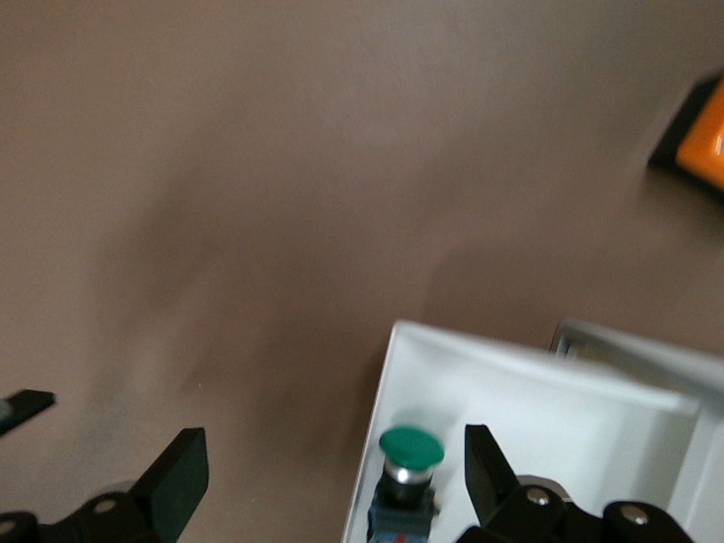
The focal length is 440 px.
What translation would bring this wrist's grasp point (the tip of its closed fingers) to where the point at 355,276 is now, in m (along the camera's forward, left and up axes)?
(0.185, -0.004, 0.057)

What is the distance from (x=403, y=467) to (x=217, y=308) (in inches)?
7.32

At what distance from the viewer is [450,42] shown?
0.325 metres

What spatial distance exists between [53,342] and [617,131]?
18.79 inches

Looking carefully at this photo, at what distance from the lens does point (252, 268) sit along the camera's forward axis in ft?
1.138

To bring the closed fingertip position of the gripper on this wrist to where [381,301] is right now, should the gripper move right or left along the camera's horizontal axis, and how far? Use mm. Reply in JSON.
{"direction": "right", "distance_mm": 25}

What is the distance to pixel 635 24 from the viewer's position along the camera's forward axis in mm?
323

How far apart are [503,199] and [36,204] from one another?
0.366m

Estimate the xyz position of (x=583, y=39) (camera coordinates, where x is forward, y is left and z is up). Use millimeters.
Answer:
(325, -164, 176)

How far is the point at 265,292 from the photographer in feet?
1.147

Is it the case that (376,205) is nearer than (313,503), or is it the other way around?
(376,205)

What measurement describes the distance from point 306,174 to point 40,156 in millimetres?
207

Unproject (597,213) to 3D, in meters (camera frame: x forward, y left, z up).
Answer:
(0.341, -0.183, 0.047)

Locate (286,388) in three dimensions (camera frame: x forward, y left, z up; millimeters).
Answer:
(359, 64, -95)

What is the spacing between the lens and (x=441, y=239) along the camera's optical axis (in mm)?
345

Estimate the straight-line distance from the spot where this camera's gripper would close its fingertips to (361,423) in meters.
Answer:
0.209

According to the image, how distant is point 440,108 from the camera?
0.331 m

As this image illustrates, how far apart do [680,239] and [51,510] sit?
566 mm

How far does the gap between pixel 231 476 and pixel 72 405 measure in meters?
0.144

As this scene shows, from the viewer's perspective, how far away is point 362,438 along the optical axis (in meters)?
0.364

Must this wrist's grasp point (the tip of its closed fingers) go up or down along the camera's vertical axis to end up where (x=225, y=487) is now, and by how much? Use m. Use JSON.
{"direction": "down", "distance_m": 0.122}

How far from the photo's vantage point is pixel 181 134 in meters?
0.334

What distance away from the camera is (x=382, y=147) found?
1.100ft

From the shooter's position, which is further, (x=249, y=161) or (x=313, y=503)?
(x=313, y=503)
